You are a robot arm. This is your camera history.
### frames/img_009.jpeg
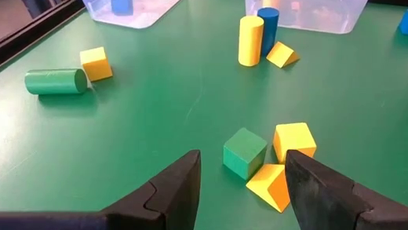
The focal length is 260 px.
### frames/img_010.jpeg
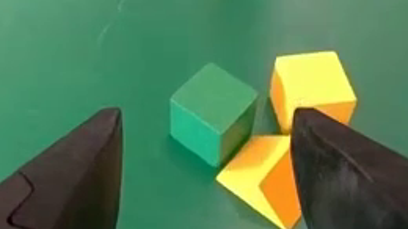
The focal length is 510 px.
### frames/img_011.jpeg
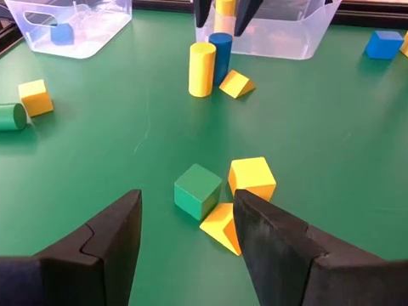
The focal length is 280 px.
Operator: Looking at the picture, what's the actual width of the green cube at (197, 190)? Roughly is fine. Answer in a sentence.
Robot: I'd estimate 0.04 m.
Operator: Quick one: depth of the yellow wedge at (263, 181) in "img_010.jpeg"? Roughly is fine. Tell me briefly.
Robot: Looks like 0.21 m.
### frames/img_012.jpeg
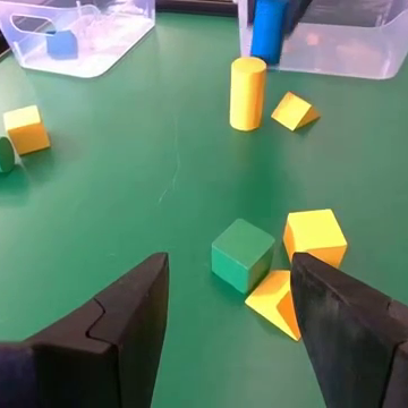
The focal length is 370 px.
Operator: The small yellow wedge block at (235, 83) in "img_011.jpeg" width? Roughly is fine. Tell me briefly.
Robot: 0.03 m, roughly.
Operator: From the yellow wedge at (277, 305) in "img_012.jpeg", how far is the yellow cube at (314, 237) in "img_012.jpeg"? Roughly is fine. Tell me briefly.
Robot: Around 0.05 m, point to point.
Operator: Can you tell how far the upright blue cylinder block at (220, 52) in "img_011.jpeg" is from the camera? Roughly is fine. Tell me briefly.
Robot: Estimated at 0.34 m.
